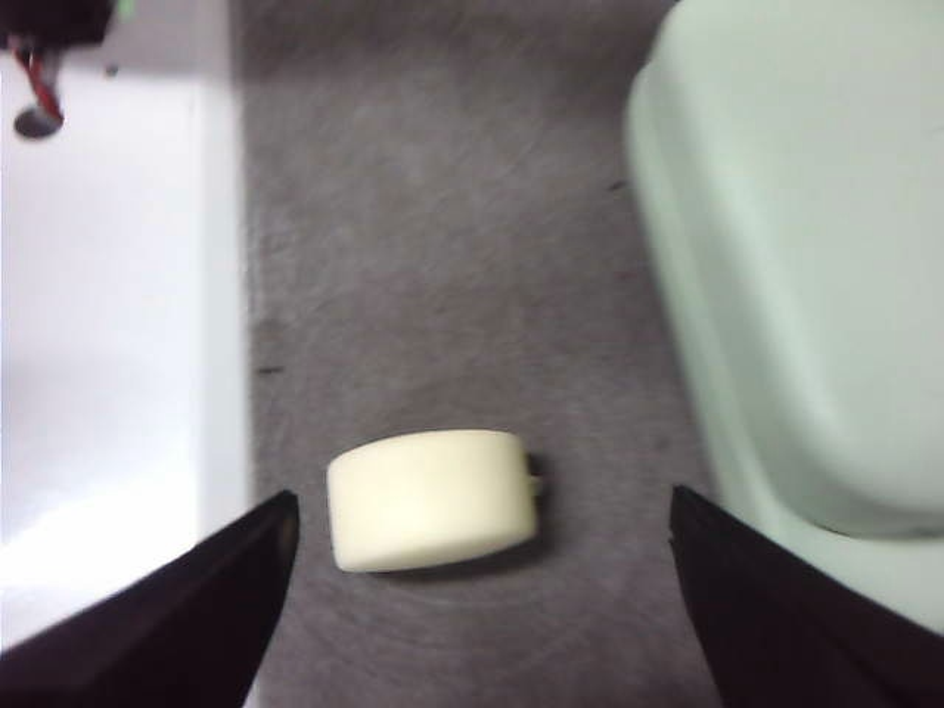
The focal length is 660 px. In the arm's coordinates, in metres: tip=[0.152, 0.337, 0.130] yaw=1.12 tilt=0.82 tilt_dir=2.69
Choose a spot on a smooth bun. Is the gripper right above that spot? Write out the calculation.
Smooth bun: at (431, 500)
Going straight down, the gripper lands at: (484, 579)
Error right in the image ≈ -0.016 m
Error up in the image ≈ 0.017 m
Image right, in the arm's axes = (cos(yaw), sin(yaw)) = (cos(1.12), sin(1.12)) = (0.436, 0.900)
Image up, in the arm's axes = (-sin(yaw), cos(yaw)) = (-0.900, 0.436)
Move = error right * image right + error up * image up = -0.016 * (0.436, 0.900) + 0.017 * (-0.900, 0.436) = (-0.022, -0.007) m
Target = tip + move = (0.152, 0.337) + (-0.022, -0.007) = (0.130, 0.330) m
Distance to move = sqrt((-0.022)^2 + (-0.007)^2) = 0.023 m
Lined up (within 0.02 m)? 0.023 >= 0.02, so no
